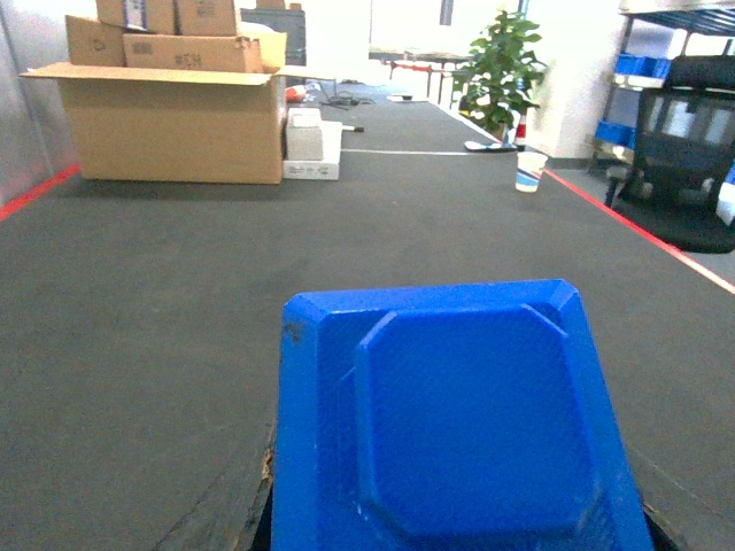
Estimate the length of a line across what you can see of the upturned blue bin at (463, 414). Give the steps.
True span ~ 4.8 cm
Endpoints: (278, 414), (614, 414)
Apparent span = 614 - 278 = 336 px
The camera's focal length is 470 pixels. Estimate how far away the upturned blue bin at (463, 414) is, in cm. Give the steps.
Depth = focal length * true span / apparent span = 470 * 4.8 / 336 = 6.7 cm
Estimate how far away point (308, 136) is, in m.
1.131
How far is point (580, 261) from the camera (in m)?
0.850
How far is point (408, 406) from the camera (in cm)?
6.4
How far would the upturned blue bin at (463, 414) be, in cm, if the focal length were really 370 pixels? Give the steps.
Depth = focal length * true span / apparent span = 370 * 4.8 / 336 = 5.3 cm
